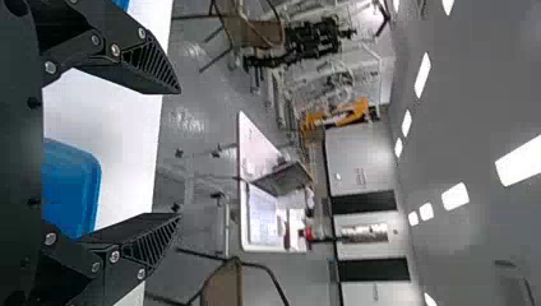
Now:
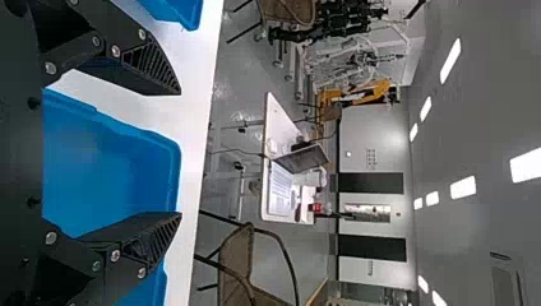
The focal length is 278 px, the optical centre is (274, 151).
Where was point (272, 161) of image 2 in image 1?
[250, 184]
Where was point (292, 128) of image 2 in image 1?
[272, 149]
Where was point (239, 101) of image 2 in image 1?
[217, 130]
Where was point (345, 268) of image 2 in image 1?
[349, 296]
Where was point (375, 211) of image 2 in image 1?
[372, 231]
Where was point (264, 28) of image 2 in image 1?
[238, 56]
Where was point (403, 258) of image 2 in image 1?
[407, 277]
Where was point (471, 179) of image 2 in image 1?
[461, 186]
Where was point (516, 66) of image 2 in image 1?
[484, 73]
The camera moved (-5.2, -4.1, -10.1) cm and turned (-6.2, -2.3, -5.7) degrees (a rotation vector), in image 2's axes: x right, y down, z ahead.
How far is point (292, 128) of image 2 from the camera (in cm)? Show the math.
Match in image 1: (272, 149)
Lens distortion: small
Without the rotation = (272, 149) rotated by (6.2, 2.3, 5.7) degrees = (285, 119)
Shift in y = 119 - 128 = -9 px, too small to triangulate
Depth by eye: about 169.9 cm
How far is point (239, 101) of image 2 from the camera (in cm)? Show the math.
Match in image 1: (217, 130)
Lens distortion: small
Without the rotation = (217, 130) rotated by (6.2, 2.3, 5.7) degrees = (232, 95)
Shift in x = 232 - 239 = -7 px, too small to triangulate
Depth by eye: about 269.8 cm
